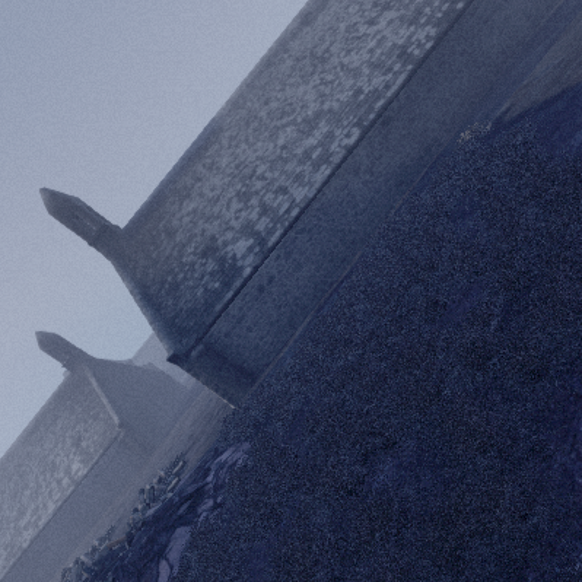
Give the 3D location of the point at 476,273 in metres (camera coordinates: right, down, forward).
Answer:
(3.00, -0.28, 7.25)

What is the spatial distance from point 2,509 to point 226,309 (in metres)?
32.9

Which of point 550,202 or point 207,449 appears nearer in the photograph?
point 550,202

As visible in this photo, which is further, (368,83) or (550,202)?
(368,83)

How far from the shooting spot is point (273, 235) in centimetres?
1867

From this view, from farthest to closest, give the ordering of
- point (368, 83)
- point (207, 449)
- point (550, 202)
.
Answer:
point (368, 83)
point (207, 449)
point (550, 202)

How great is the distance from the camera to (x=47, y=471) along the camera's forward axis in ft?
125

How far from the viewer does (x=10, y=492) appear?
39.4 metres

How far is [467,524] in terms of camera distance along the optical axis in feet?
12.8

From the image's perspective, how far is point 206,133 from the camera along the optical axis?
2423 cm

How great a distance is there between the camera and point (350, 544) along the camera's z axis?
5151 mm

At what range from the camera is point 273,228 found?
742 inches

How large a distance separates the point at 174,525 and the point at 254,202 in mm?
12584

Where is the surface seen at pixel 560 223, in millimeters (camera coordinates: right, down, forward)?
(3381, -840, 5536)

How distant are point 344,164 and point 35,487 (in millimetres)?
35421

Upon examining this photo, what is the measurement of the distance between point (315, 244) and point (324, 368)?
8.96 metres

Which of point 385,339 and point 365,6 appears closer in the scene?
point 385,339

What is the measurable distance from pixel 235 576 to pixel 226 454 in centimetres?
671

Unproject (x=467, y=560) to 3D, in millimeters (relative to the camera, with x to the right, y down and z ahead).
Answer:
(1480, 2248, 3770)

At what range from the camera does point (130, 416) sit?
3693cm

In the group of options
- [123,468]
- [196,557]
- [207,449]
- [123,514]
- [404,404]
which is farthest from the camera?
[123,468]

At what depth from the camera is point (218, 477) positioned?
13.0 metres

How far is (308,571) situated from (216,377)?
13392mm
